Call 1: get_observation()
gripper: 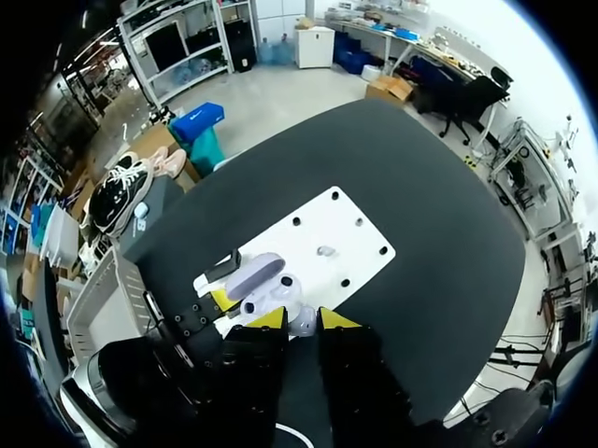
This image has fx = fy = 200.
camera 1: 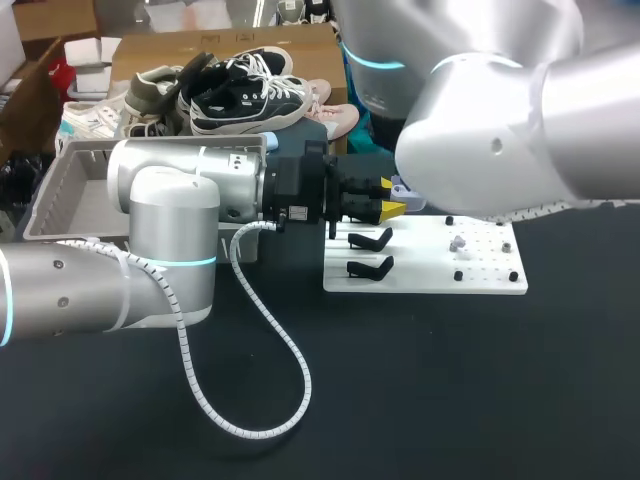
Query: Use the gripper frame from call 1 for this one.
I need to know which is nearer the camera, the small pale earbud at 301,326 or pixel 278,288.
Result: It looks like the small pale earbud at 301,326 is nearer.
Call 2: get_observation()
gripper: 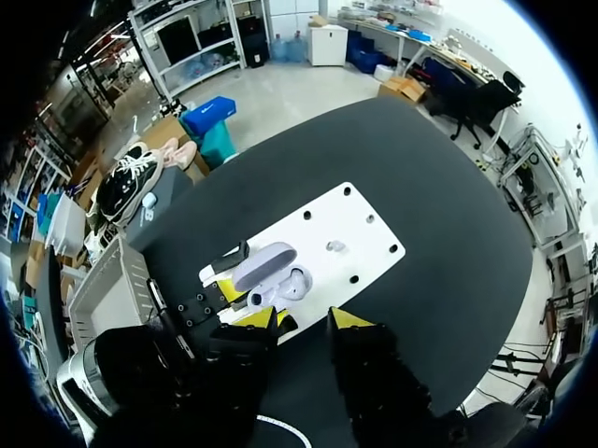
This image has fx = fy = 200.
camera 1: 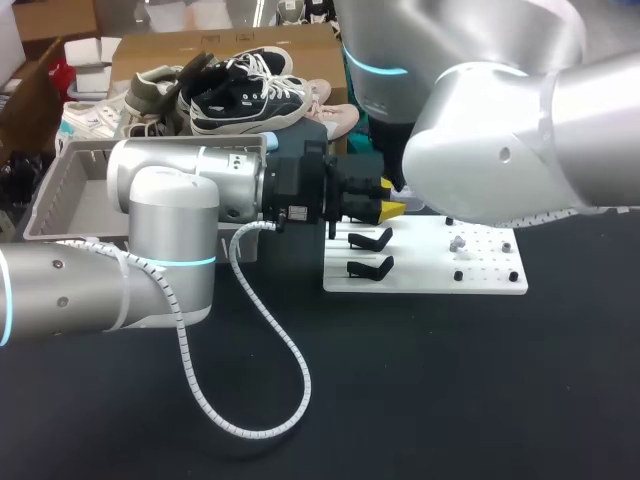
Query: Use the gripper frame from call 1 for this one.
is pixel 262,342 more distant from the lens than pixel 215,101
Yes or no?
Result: No
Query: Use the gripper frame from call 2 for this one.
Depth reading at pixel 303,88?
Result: Approximately 168.7 cm.
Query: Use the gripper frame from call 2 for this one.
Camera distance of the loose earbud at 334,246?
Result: It's roughly 26.2 cm from the lens.
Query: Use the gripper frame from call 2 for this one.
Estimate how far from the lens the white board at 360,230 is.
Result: I'd say 30.0 cm.
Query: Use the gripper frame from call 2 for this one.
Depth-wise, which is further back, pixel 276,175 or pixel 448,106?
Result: Pixel 448,106 sits farther back.
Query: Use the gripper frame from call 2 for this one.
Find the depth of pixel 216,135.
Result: About 101.6 cm.
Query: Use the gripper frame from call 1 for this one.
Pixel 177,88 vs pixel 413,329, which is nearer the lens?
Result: Pixel 413,329 is nearer.
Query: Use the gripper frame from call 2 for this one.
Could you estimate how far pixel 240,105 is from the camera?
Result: It's 163.0 cm away.
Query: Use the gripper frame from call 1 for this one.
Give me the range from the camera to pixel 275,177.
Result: It's 35.8 cm away.
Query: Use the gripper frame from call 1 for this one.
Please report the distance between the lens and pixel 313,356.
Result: I'd say 25.0 cm.
